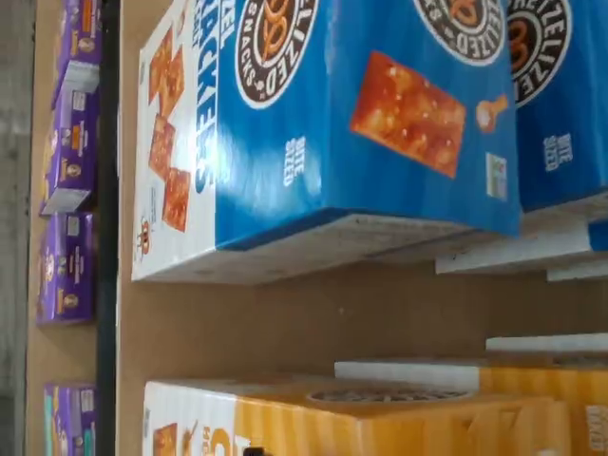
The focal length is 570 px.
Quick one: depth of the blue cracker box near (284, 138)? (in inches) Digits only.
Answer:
6.7
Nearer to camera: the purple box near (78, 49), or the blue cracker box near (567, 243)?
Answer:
blue cracker box
